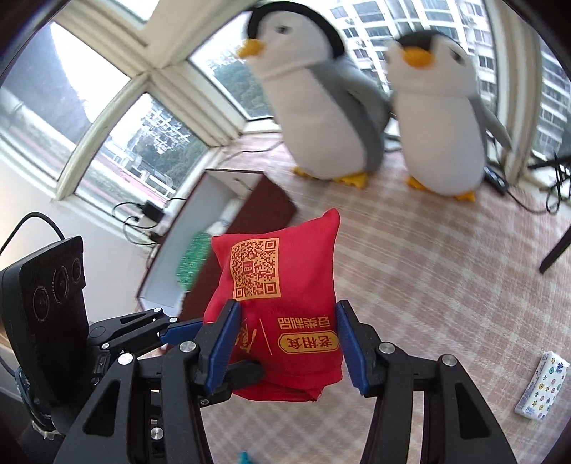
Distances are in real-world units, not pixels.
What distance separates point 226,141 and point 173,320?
623mm

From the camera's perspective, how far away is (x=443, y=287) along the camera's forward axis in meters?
0.206

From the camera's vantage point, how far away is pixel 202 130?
57.8 cm

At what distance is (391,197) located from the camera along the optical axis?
28.6cm

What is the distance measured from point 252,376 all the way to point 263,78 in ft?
1.063

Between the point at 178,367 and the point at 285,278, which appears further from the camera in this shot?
the point at 285,278

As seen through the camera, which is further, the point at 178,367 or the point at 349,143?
the point at 349,143

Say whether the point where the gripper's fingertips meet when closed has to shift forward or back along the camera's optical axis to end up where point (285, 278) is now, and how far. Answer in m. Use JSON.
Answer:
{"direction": "back", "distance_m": 0.020}

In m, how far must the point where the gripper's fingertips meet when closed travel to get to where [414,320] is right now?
0.173

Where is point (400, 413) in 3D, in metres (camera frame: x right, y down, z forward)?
(0.032, 0.047, 0.043)

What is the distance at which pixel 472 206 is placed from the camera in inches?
8.39

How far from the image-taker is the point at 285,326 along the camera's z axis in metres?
0.110

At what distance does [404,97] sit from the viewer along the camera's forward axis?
166 mm

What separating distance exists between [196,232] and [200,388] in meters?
0.419

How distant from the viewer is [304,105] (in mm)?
237

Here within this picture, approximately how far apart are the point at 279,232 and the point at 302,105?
0.208 m

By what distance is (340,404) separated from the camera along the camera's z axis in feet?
0.693

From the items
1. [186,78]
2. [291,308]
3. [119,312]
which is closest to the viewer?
[291,308]

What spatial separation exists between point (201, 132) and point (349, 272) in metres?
0.609

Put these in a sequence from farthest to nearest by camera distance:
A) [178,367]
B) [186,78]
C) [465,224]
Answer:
1. [186,78]
2. [465,224]
3. [178,367]

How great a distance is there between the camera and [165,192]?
61.2cm

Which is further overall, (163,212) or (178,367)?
(163,212)

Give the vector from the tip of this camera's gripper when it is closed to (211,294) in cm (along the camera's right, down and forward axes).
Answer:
(-10.7, 2.9, 16.4)

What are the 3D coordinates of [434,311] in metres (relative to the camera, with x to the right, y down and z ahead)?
(0.167, 0.073, 0.202)

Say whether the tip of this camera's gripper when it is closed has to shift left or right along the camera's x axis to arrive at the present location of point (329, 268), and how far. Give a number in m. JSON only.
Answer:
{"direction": "right", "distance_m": 0.021}

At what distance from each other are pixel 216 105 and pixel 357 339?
25.78 inches

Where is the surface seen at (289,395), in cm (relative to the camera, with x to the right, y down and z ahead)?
(0.2, 9.6, 12.0)
